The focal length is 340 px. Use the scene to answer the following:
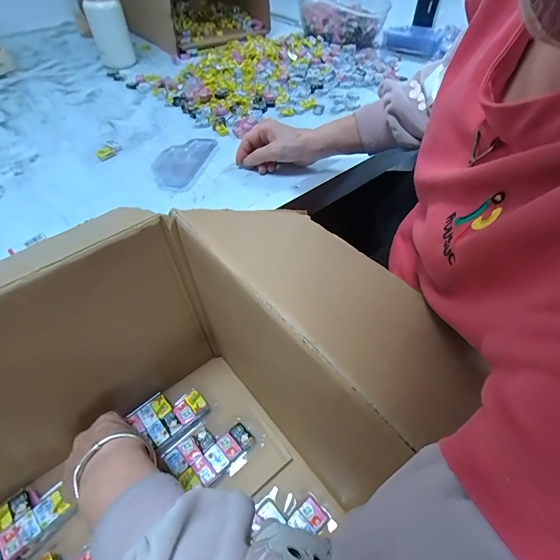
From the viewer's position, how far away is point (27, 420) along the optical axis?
32.2cm

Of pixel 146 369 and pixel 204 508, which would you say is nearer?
pixel 204 508

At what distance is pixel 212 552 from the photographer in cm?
15.8

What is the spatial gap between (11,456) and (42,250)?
8.33 inches

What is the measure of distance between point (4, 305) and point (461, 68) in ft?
1.293

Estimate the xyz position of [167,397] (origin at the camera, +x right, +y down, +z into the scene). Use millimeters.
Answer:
(-139, 144, 419)

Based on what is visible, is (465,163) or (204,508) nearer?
(204,508)

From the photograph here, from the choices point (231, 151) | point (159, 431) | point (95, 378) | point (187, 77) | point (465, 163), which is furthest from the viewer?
point (187, 77)

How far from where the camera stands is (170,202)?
485 millimetres

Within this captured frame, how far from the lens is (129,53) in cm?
89.6

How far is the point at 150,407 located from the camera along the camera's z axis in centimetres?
40.5

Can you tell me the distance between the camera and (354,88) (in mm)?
728

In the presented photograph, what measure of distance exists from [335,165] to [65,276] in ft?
1.330

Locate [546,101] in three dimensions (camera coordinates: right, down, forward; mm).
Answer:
(132, -89, 169)

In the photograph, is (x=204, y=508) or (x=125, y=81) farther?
(x=125, y=81)

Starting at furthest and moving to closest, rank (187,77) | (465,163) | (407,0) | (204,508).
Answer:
(407,0) → (187,77) → (465,163) → (204,508)

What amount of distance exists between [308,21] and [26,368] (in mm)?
970

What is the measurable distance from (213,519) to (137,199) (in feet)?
1.378

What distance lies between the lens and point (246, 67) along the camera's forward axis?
2.433 feet

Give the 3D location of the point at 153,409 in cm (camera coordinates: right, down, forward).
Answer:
(-15.1, 15.4, 40.3)

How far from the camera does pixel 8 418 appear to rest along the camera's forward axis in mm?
309

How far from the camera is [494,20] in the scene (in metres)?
0.243

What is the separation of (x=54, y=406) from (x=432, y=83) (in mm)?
539
